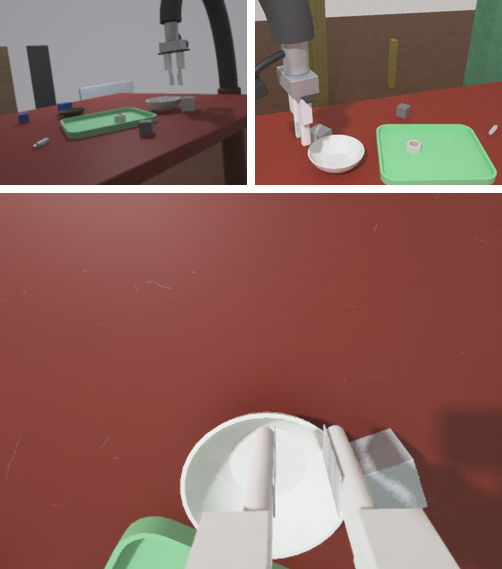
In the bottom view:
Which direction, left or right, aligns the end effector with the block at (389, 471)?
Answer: Right
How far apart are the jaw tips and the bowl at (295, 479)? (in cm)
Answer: 10.5 cm
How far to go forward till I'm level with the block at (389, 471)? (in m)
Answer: 0.033 m
